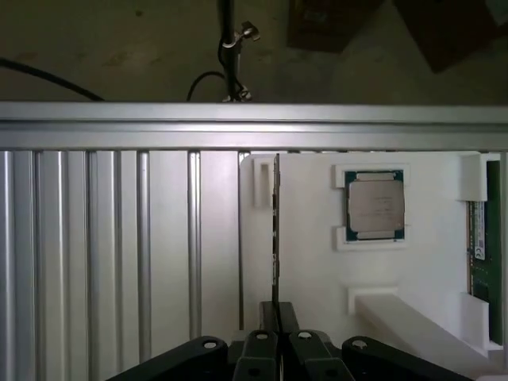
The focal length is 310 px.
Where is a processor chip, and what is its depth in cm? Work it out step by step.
Position in the image: (375, 194)
Edges: (374, 172), (375, 239)
Apparent size = √((375 − 374)² + (239 − 172)²) = 67 px
Physical size ≈ 5.1 cm
Depth = focal length × physical size / apparent size = 310 × 5.1 / 67 = 23.6 cm
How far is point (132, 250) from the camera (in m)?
0.244
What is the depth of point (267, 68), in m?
1.112
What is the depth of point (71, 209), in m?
0.242
